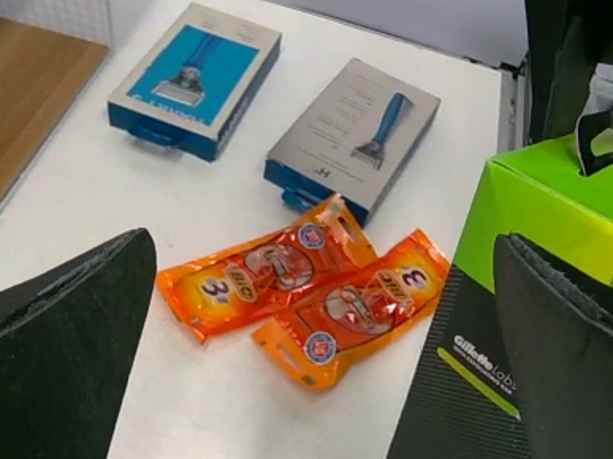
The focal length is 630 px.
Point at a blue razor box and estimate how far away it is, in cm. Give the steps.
Position in the image: (186, 97)
Endpoints: (150, 52), (245, 108)
Size in pixels = √((245 − 150)² + (108 − 52)²) = 110 px
Actual size ≈ 11.7 cm
Depth = focal length × actual size ÷ size in pixels = 630 × 11.7 ÷ 110 = 67.0 cm
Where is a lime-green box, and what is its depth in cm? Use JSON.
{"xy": [605, 220], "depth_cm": 19.0}
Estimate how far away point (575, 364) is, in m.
0.098
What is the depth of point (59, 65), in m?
0.643
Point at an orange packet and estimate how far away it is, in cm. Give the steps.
Position in the image: (352, 318)
Endpoints: (337, 281), (386, 346)
Size in pixels = √((386 − 337)² + (346 − 281)²) = 81 px
Actual size ≈ 6.7 cm
Depth = focal length × actual size ÷ size in pixels = 630 × 6.7 ÷ 81 = 52.1 cm
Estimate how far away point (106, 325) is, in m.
0.120
